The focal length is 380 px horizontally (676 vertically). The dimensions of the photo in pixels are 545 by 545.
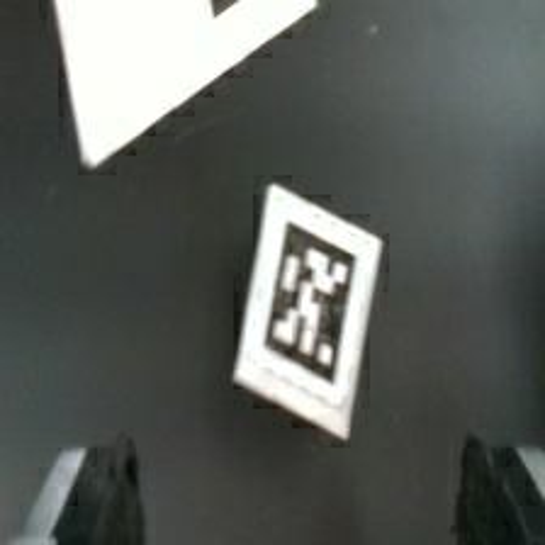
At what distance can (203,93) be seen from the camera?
0.135m

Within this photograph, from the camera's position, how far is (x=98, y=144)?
138 millimetres

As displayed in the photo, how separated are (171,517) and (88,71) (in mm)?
93

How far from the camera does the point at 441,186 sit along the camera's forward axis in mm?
129

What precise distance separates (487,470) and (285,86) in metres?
0.091

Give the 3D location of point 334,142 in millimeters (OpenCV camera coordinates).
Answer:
(20, -24, 132)

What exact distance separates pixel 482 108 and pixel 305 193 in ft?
0.200

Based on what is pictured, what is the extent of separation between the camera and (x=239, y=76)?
0.442 ft

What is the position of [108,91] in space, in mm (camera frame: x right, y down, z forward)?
(-60, -36, 138)

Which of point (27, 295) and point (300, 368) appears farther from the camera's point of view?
point (27, 295)

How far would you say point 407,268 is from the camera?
0.422ft

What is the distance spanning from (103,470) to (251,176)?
0.075m

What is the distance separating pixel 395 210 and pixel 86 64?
4.44 inches

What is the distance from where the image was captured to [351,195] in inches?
5.14

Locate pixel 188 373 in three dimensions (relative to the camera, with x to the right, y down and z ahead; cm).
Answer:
(-3.0, 2.0, 13.3)

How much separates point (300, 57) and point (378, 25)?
0.027 meters

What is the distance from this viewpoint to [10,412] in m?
0.137

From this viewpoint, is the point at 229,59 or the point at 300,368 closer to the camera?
the point at 300,368

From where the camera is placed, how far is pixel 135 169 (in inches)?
5.37

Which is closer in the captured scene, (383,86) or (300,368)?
(300,368)

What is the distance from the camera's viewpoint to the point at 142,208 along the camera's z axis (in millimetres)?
136
